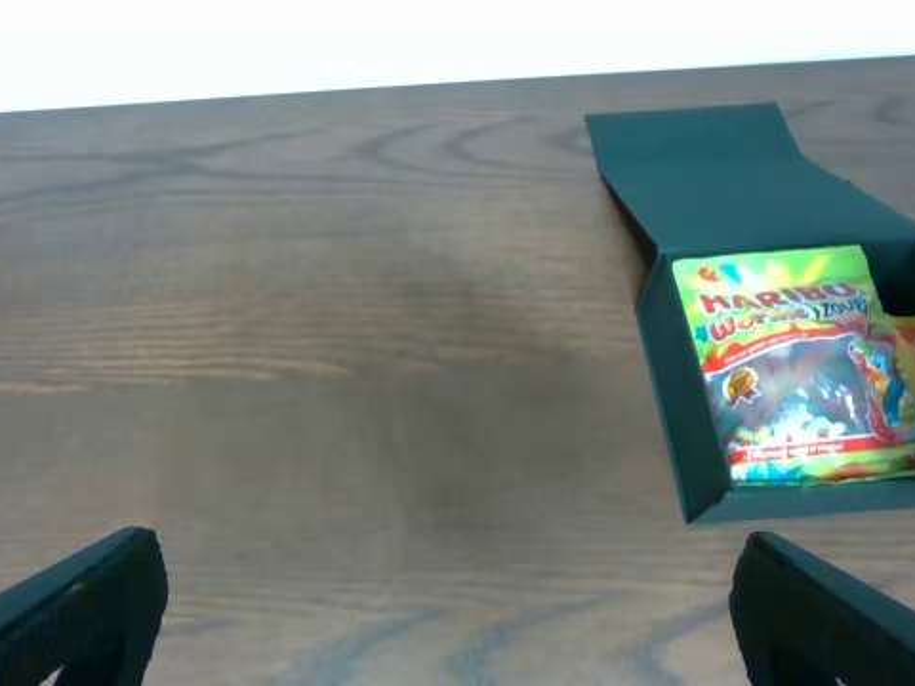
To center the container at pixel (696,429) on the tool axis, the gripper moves 0.172 metres to the right and 0.165 metres down.
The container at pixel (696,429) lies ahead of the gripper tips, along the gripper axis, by 0.282 metres.
